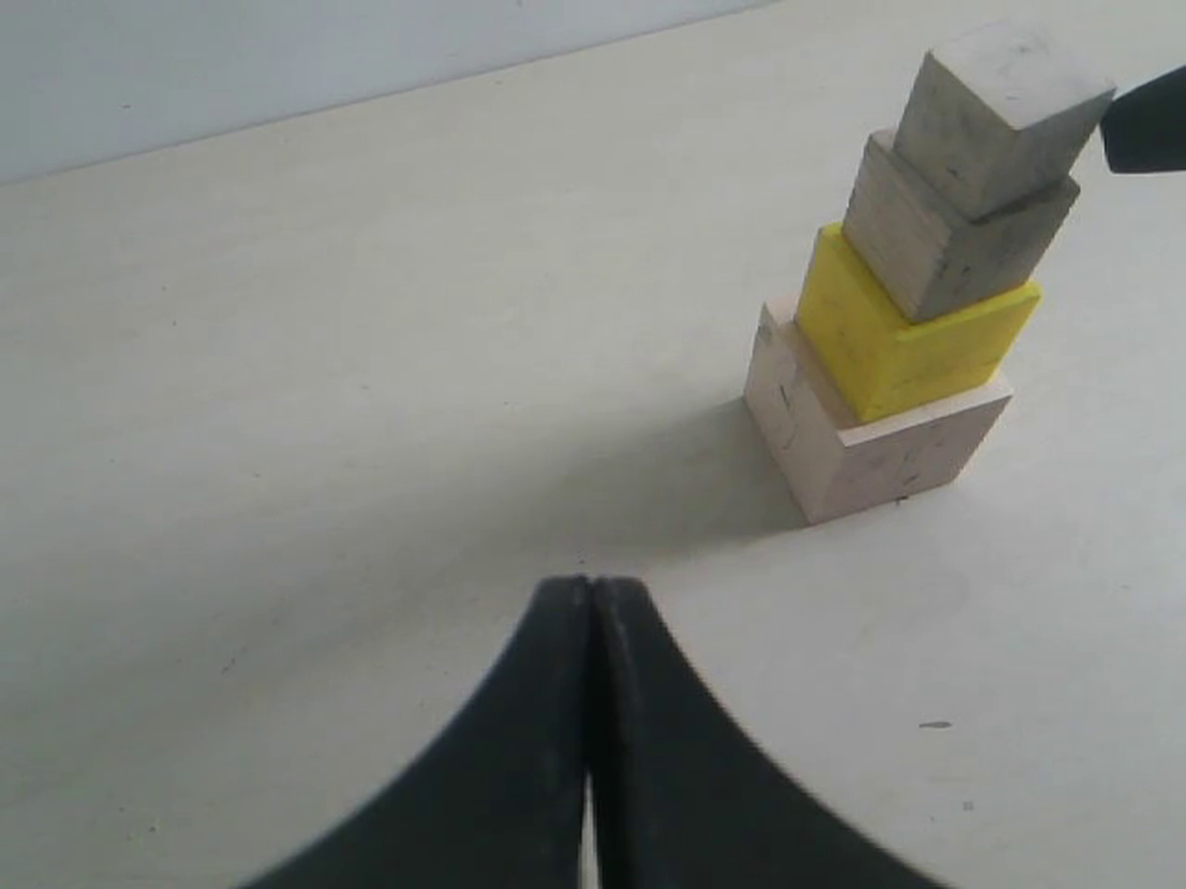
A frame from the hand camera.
Width-wise, the small cube at [1003, 110] comes in at 2.1 inches.
Between the small cube at [1003, 110] and the large cube at [842, 463], the nearer to the camera turns out to be the small cube.
The range from the camera to the yellow cube at [892, 365] is 13.5 inches.
